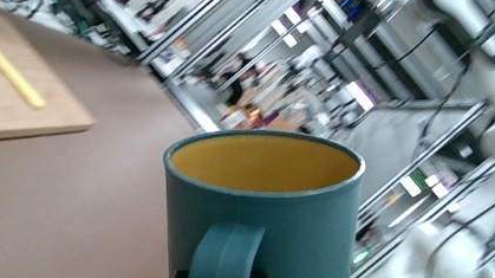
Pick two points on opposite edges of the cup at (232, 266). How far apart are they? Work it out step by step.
Actual size ≈ 6.8 cm
Edge pixels: (169, 269), (349, 261)
Size in the image = √((349 − 169)² + (269 − 261)²) = 180 px
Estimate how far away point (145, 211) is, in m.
0.74
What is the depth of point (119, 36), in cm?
170.7
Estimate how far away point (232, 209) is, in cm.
14.9
